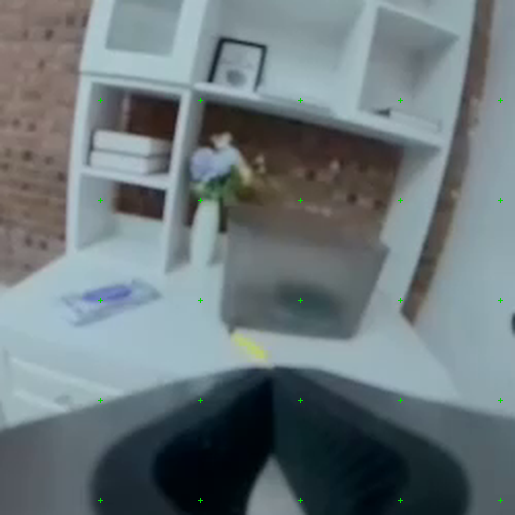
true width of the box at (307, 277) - 32.9 centimetres
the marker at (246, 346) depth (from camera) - 59.8 centimetres
